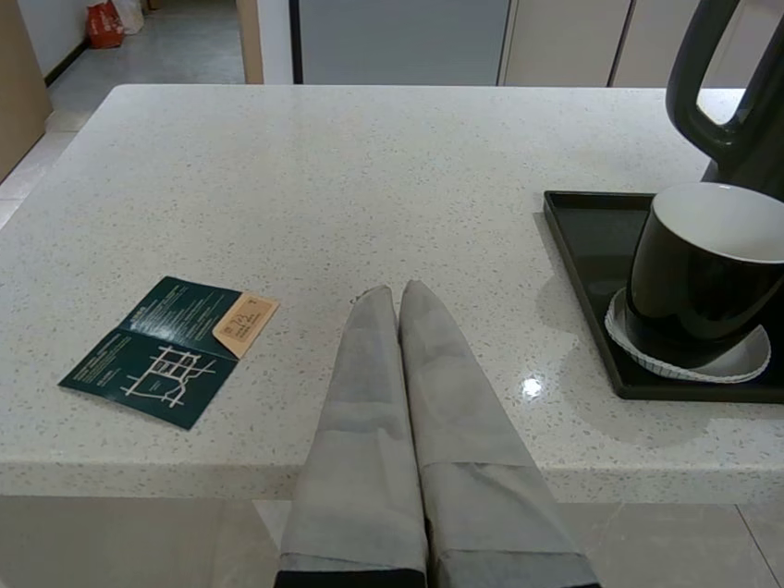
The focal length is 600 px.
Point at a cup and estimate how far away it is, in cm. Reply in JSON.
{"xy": [692, 297], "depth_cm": 35.1}
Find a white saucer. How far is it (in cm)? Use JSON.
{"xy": [741, 363], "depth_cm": 38.5}
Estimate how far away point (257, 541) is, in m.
1.18
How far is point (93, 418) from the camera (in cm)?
37.3
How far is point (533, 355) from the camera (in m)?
0.42
